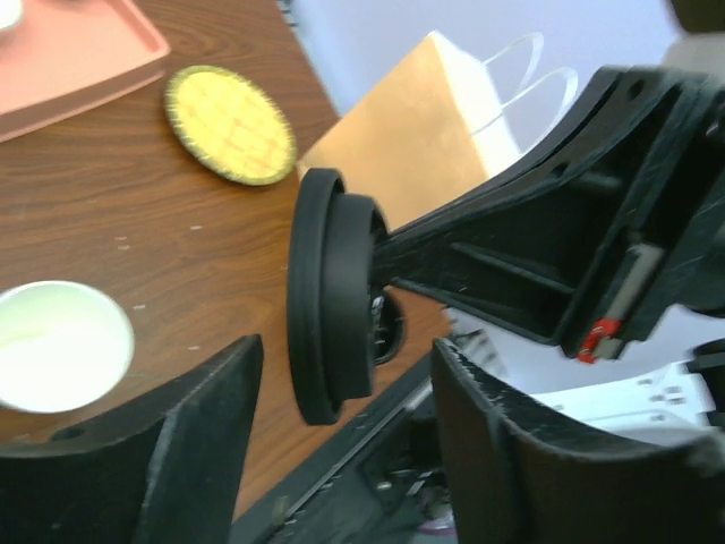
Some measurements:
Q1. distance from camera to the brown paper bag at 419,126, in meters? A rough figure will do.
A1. approx. 0.50 meters

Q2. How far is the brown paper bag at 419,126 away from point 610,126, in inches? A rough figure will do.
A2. approx. 15 inches

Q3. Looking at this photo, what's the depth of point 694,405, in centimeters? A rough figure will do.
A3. approx. 41 centimeters

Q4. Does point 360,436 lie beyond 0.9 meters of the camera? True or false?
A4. false

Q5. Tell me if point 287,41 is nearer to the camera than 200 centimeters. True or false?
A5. true

